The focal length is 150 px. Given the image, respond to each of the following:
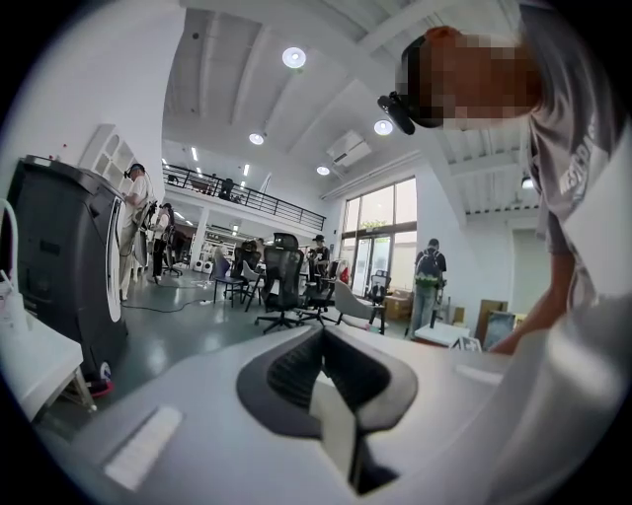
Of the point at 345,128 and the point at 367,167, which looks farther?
the point at 367,167

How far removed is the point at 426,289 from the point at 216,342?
8.927 feet

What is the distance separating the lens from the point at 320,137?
489.4 cm

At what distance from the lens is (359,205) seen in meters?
6.173

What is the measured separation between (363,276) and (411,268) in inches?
70.70

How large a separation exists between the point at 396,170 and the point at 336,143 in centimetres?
229.0

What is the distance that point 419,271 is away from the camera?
2.000m

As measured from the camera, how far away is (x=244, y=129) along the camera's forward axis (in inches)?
190.29

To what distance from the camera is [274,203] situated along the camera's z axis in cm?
639.7

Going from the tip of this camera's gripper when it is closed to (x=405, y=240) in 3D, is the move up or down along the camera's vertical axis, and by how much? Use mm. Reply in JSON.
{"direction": "up", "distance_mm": 418}

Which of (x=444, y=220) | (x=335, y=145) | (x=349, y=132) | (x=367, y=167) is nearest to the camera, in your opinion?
(x=444, y=220)

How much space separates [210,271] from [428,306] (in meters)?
5.855

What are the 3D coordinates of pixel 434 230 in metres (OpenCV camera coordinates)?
(3.028, -0.569, 3.358)

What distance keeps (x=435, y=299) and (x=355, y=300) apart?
164.8cm

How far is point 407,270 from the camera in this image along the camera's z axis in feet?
13.394

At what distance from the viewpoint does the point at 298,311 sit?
258.7 cm

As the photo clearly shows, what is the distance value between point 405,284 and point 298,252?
3847 mm

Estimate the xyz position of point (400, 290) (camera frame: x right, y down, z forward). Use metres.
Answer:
(2.146, 1.040, 3.612)

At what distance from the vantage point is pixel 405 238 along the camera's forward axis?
14.204ft

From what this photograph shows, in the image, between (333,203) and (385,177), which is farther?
(333,203)

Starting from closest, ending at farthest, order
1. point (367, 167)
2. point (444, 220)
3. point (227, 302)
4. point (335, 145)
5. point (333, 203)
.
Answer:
point (227, 302)
point (444, 220)
point (335, 145)
point (367, 167)
point (333, 203)

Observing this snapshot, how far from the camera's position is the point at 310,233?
699.7 centimetres

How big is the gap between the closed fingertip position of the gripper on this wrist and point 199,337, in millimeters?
1727

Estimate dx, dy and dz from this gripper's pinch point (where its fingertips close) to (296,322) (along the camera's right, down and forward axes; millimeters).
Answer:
(-322, 902, 1772)

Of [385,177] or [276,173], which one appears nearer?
[385,177]

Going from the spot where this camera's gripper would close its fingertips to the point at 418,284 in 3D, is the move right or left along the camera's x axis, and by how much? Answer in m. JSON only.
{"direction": "right", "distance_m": 1.497}

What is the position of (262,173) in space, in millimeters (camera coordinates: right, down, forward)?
(-2840, -3877, 6529)
